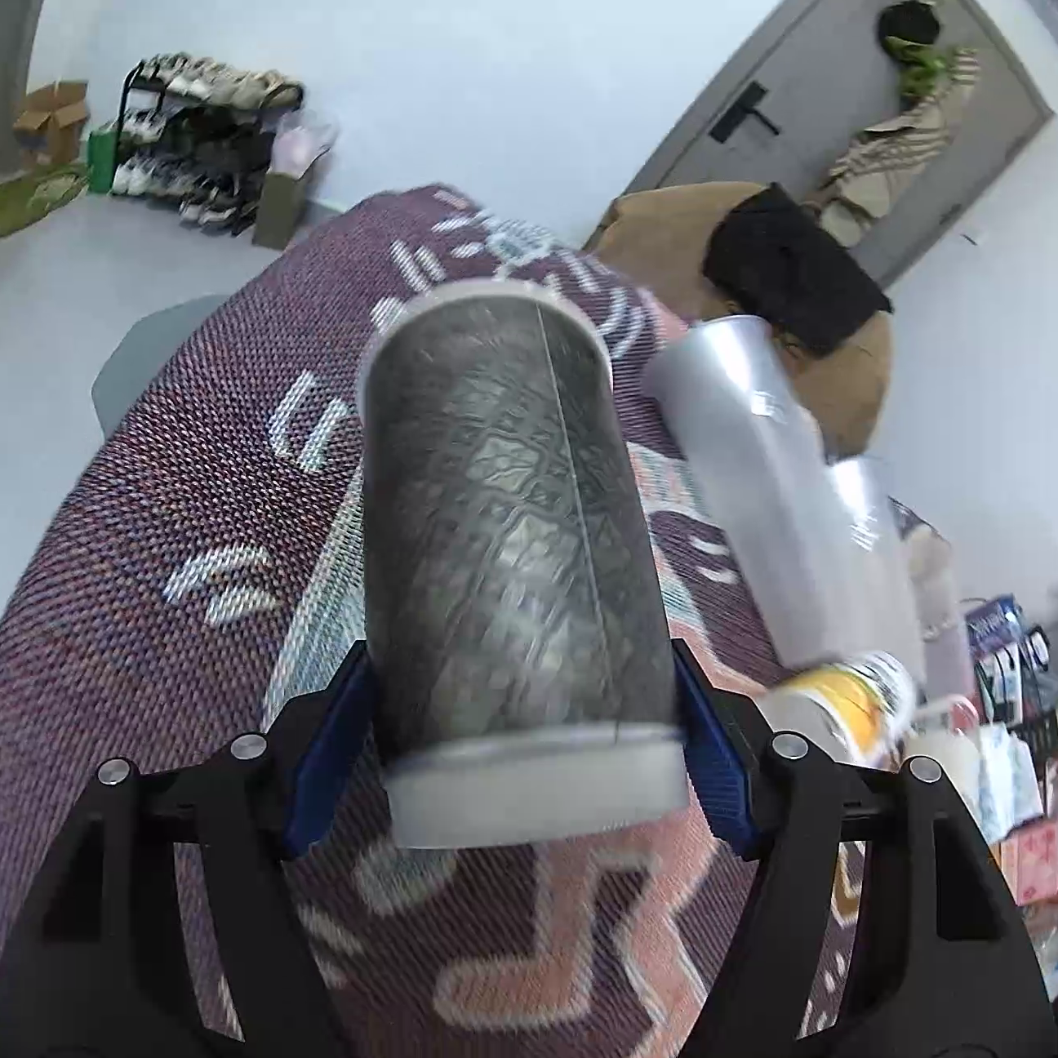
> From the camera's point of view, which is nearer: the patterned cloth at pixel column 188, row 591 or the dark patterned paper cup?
dark patterned paper cup
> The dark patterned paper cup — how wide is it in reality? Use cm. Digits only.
6.4
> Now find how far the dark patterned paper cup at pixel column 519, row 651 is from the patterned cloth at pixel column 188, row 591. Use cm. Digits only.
10.0
